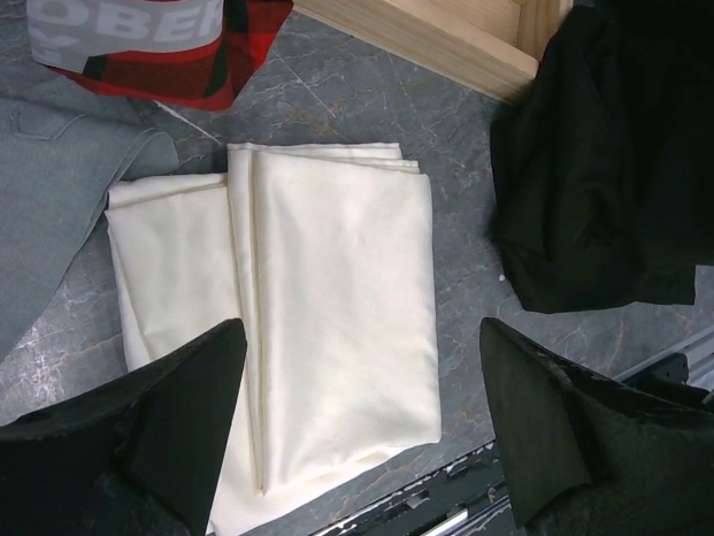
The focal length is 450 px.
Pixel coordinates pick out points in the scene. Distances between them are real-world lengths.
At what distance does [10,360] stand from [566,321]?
0.469 meters

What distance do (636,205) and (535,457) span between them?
38.4cm

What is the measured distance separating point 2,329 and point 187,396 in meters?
0.210

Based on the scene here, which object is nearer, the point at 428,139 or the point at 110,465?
the point at 110,465

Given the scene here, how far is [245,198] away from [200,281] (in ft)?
0.192

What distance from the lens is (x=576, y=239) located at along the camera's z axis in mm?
380

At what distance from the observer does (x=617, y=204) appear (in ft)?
1.308

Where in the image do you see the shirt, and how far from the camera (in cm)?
(601, 165), 38.9 cm

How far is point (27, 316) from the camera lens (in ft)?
0.815

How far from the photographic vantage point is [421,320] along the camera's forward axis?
1.192 feet

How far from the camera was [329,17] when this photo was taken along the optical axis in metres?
0.327

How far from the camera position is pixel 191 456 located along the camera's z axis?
0.102m

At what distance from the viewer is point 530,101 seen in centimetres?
36.5

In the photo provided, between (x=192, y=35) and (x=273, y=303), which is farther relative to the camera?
(x=273, y=303)

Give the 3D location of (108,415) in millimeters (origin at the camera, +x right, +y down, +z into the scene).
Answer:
(-41, 24, 74)

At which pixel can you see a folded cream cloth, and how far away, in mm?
[337,303], 322 mm

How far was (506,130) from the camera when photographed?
0.396 metres

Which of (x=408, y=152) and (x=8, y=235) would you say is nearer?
(x=8, y=235)

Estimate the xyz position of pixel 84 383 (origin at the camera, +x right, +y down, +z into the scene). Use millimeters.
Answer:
(-160, 68, 265)
